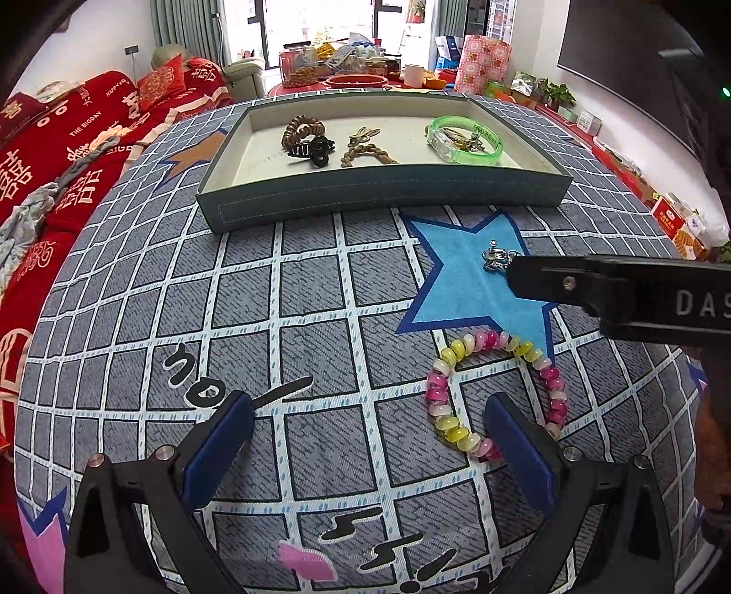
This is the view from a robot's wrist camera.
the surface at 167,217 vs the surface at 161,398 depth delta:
8 centimetres
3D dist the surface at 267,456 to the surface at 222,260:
12 centimetres
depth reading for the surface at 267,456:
10 centimetres
